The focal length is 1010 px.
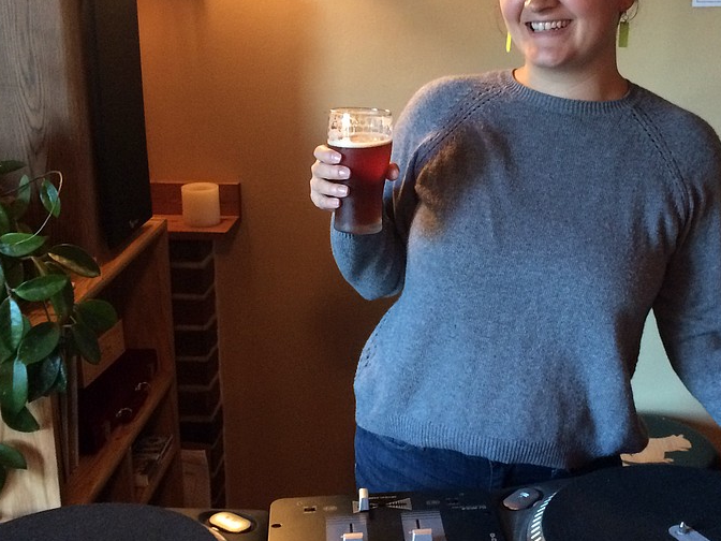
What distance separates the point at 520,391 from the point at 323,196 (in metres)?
0.36

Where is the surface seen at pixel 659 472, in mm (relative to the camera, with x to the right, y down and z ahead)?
(311, 211, 1032)

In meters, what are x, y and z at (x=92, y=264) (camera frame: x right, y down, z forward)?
(-0.37, -0.01, 1.44)

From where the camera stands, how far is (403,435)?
4.39 ft

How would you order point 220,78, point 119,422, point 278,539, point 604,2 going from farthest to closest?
1. point 220,78
2. point 119,422
3. point 604,2
4. point 278,539

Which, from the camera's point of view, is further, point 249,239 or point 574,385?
point 249,239

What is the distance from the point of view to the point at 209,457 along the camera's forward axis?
7.66 feet

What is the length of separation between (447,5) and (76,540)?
1.48 metres

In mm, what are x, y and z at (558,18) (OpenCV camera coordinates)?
(250, -318, 1251)

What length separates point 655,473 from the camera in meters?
1.03

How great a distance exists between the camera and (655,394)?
2.31 m

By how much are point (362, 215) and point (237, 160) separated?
1.09 meters

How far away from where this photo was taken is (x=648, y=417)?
226cm

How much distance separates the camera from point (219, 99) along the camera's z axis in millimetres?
2202

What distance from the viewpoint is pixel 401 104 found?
2176 millimetres

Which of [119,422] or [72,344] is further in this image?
[119,422]

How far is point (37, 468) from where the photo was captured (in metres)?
1.46

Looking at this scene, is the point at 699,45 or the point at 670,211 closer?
the point at 670,211

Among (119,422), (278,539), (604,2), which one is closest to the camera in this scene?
(278,539)

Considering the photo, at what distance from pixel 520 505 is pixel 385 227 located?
0.46 metres

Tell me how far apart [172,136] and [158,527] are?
140cm

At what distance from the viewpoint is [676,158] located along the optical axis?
1.29 metres

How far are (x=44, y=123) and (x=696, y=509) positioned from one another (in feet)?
3.61
